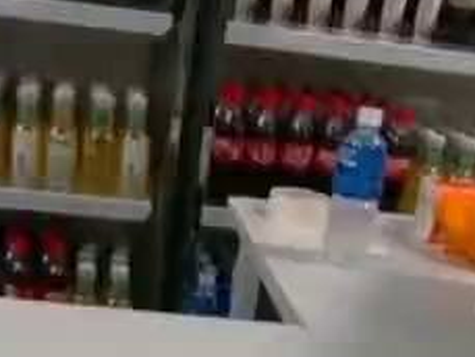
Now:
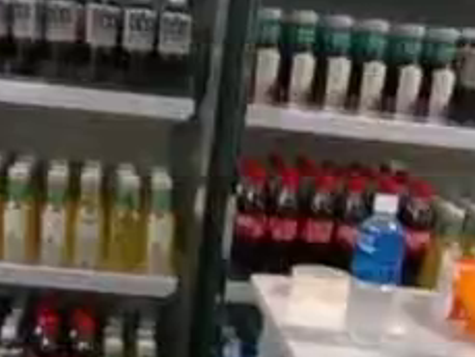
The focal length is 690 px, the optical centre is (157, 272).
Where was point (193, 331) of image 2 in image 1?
[168, 254]
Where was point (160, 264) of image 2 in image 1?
[135, 187]
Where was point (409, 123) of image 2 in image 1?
[394, 44]
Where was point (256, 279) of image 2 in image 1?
[233, 202]
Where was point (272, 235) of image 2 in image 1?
[250, 159]
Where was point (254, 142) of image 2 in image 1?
[232, 62]
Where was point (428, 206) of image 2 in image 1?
[408, 132]
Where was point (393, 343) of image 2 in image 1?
[373, 263]
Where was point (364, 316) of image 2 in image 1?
[343, 239]
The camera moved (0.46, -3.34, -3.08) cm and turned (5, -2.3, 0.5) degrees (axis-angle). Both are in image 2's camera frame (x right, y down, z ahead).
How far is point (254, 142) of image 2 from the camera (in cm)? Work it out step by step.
In image 1: (232, 62)
Lens distortion: small
Corrected for the turn = (232, 62) rotated by (-5, 2.3, -0.5) degrees = (257, 125)
Shift in y = 125 - 142 = -17 px
Pixels from centre = 125 - 272 = -147 px
Depth = (focal length * move down - pixels from centre * move ahead) / shift = (690 * (-3.34) - (-147) * (-3.08)) / (-17) = (-2304.6 - 452.76) / (-17) = -2757.36 / (-17) = 162.2 cm
